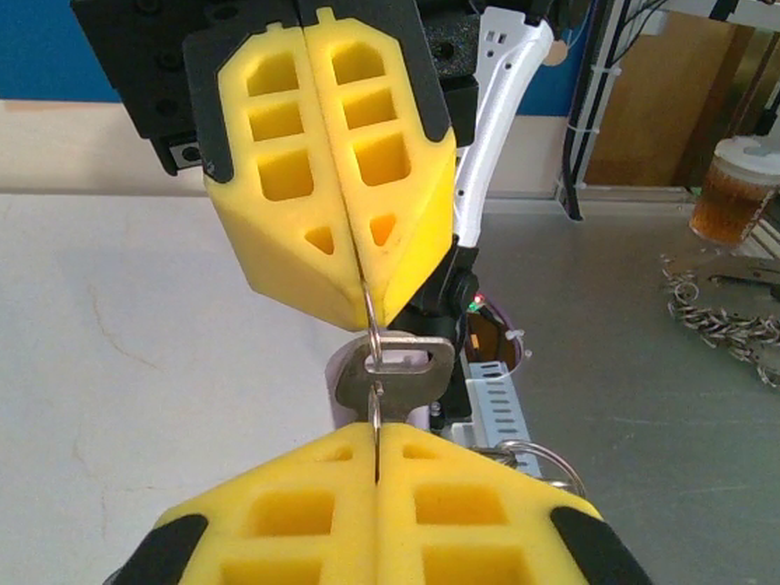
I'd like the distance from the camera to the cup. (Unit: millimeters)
Roughly 679 mm from the viewpoint.
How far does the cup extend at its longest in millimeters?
Maybe 138 mm.
